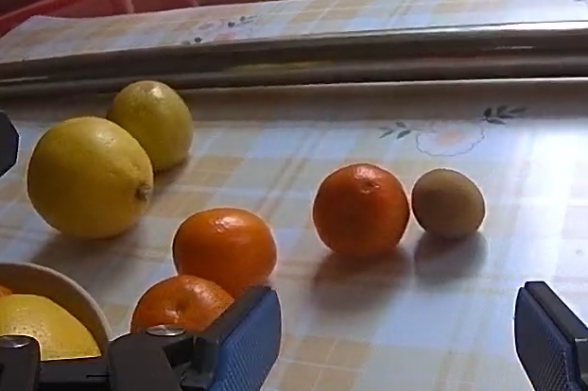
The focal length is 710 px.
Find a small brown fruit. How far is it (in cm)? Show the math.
Location: (448, 203)
Edges: (411, 203), (484, 203)
Span in pixels = 484 - 411 = 73 px
Real span: about 2.7 cm
Depth = focal length * real span / span in pixels = 710 * 2.7 / 73 = 26.3 cm
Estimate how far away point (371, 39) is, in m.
0.37
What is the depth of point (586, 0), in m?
0.43
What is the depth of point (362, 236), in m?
0.25
